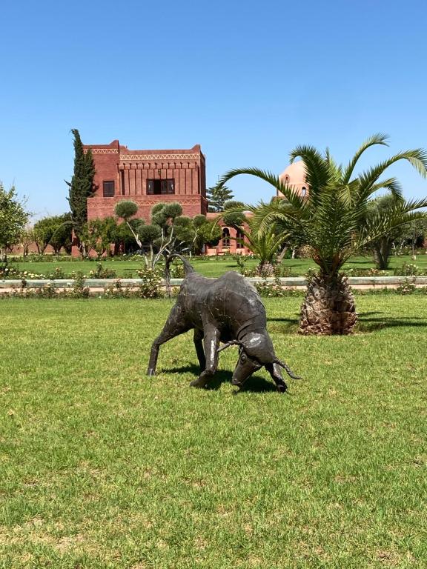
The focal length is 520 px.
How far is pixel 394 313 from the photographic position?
1186 cm

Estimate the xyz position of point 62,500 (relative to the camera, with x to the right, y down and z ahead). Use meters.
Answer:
(-0.97, 1.39, 3.33)

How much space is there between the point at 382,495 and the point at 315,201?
6.98 metres

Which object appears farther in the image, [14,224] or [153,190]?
[153,190]

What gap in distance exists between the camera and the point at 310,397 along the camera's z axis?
548 cm

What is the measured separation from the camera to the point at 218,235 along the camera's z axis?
44.3 meters

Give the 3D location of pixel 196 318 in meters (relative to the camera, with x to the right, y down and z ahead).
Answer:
(-0.19, 0.38, 5.77)

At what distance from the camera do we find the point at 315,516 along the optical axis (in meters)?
3.09

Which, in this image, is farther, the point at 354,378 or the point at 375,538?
the point at 354,378

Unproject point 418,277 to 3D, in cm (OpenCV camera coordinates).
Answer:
(737, -25, 1858)

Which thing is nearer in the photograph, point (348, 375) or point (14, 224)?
point (348, 375)

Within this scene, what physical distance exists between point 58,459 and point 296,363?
13.0 feet

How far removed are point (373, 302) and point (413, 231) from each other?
2967 centimetres

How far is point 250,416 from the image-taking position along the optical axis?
486 cm

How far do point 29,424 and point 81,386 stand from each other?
4.36ft

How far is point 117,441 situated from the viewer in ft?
14.1

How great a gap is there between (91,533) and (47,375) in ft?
12.8

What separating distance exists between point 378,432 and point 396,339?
14.8 ft

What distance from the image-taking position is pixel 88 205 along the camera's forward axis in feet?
159

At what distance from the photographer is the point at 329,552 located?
2748 mm

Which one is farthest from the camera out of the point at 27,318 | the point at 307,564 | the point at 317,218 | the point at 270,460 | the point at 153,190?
the point at 153,190

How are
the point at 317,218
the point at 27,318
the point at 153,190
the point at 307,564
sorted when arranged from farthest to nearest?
the point at 153,190
the point at 27,318
the point at 317,218
the point at 307,564

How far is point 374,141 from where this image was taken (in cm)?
944
